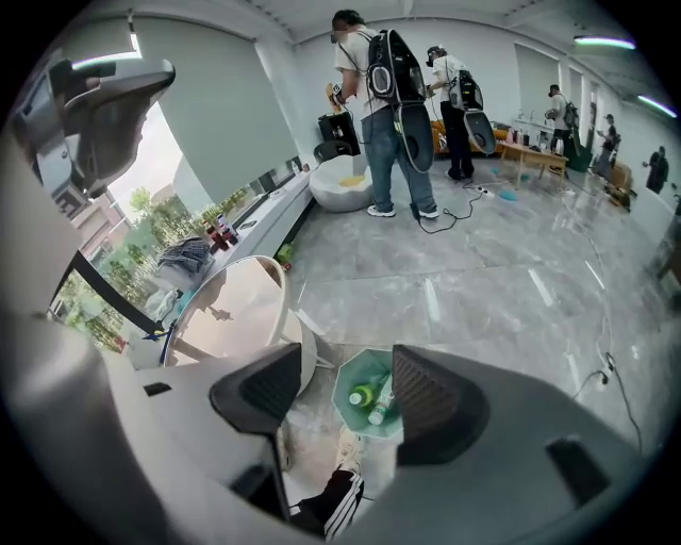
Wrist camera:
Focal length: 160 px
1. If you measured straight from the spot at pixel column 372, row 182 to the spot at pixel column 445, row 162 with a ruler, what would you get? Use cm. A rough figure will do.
Straight line: 200cm.
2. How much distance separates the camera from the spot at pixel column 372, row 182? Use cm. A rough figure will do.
Close to 123cm.
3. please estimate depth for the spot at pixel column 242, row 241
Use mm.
967mm from the camera.
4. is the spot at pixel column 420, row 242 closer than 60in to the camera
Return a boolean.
true
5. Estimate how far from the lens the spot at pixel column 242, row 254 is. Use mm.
Somewhere near 947mm.
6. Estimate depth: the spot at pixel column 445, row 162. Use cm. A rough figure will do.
I'd say 213cm.
